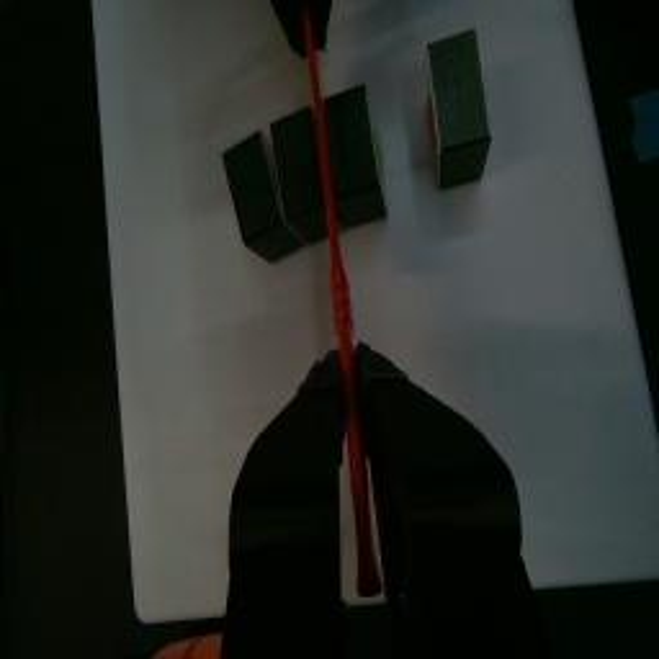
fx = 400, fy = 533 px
I need the actual distance from pixel column 508, row 498 to pixel column 364, row 225, not the on-screen one. A rough figure will do. Use a full sentence. -> The real-world distance between pixel column 508, row 498 and pixel column 364, row 225 is approximately 16 centimetres.
How far away does pixel column 364, row 225 sit from the point where this was shot? A rough figure will do. Use a full sentence. -> The estimated depth of pixel column 364, row 225 from the camera is 21 centimetres.
Give the depth of pixel column 142, row 292 relative to the camera. A rough figure will do. Use a full sentence. -> In this image, the depth of pixel column 142, row 292 is roughly 25 centimetres.
From pixel column 142, row 292, how far is pixel column 549, row 317? A rough figure will do. Use a full sentence. -> A string stretched from pixel column 142, row 292 to pixel column 549, row 317 would measure 23 centimetres.
Kindly provide the distance between pixel column 81, row 621 and pixel column 639, row 559. A rough figure will do. Use a full sentence. -> Measured point to point, pixel column 81, row 621 and pixel column 639, row 559 are 31 centimetres apart.
How far off is pixel column 508, row 498 from whoever took this picture? A rough figure will do. Use a full sentence. -> The camera sees pixel column 508, row 498 at a depth of 7 centimetres.
